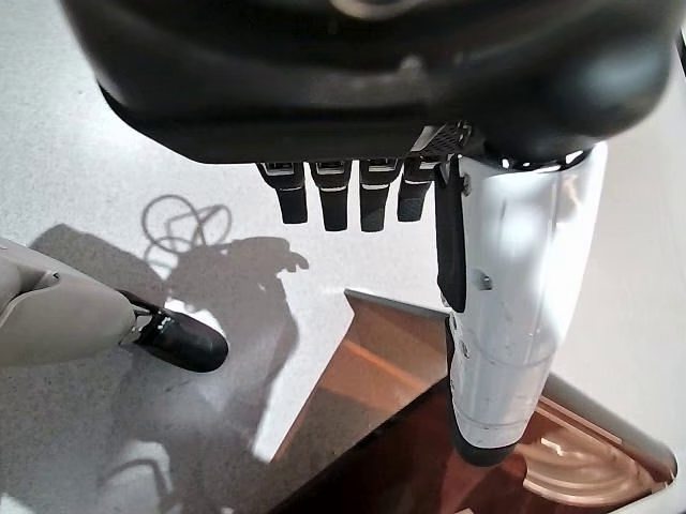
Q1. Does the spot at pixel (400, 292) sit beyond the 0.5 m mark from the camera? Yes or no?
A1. yes

